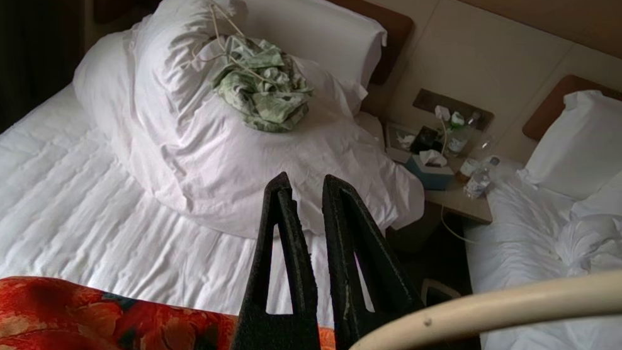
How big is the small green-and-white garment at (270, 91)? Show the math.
Physical size ≈ 28.2 cm
Opposite edges: (226, 45), (298, 121)
Apparent size = √((298 − 226)² + (121 − 45)²) = 105 px
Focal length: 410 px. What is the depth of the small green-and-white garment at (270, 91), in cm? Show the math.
Depth = focal length × physical size ÷ apparent size = 410 × 28.2 ÷ 105 = 110.1 cm
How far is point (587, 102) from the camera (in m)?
1.556
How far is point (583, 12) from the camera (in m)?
1.443
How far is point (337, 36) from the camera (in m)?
1.451
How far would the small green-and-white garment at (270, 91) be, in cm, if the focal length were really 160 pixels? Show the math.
Depth = focal length × physical size ÷ apparent size = 160 × 28.2 ÷ 105 = 43.0 cm
